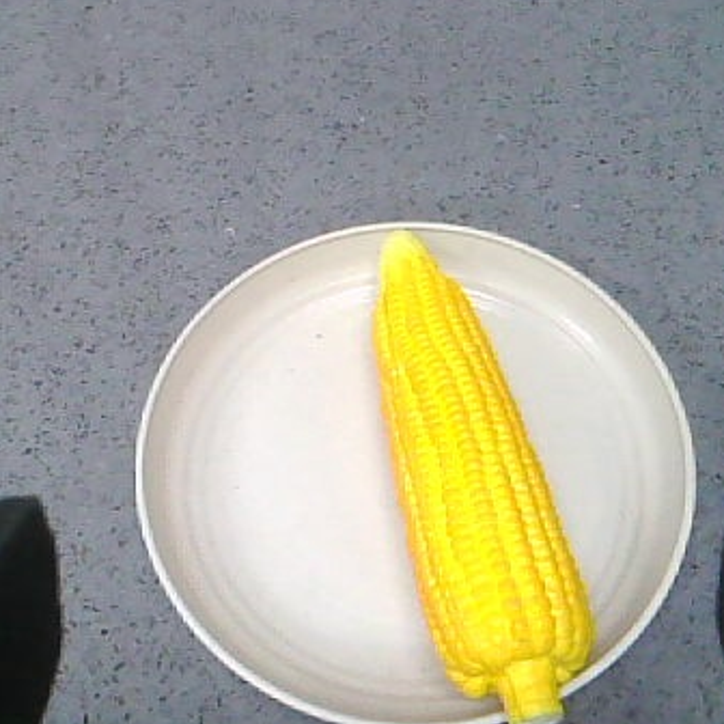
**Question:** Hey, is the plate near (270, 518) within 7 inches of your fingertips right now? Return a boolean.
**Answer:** False

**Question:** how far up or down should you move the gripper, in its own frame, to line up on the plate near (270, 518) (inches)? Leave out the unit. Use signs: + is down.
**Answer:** 5.7

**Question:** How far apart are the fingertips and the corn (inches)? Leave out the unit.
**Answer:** 8.2

